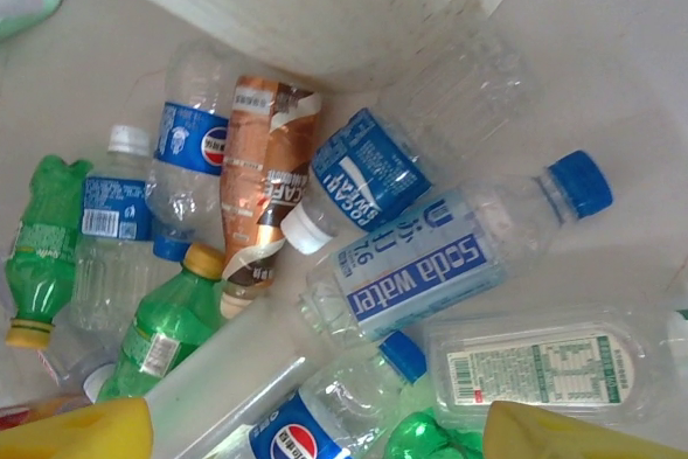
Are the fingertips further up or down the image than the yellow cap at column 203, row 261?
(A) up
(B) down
B
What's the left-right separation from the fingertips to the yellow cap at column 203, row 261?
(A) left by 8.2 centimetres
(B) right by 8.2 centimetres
A
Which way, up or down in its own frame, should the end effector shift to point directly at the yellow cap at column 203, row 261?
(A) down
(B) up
A
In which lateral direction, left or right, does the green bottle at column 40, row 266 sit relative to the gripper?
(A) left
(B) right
A
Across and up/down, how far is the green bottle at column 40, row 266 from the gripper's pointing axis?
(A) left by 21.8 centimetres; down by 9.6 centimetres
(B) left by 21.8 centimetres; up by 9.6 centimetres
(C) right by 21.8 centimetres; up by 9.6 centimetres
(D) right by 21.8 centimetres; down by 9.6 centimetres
A
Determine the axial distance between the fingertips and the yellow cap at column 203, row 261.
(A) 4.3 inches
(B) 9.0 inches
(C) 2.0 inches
B
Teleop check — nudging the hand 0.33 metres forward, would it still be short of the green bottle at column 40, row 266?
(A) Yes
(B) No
B
